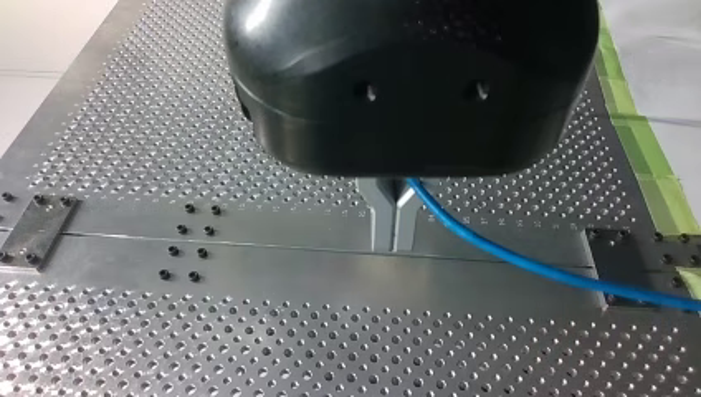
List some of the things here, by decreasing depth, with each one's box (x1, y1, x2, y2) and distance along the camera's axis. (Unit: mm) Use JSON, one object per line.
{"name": "green tape", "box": [595, 13, 701, 235], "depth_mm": 592}
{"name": "metal bracket plate", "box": [0, 195, 78, 271], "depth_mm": 534}

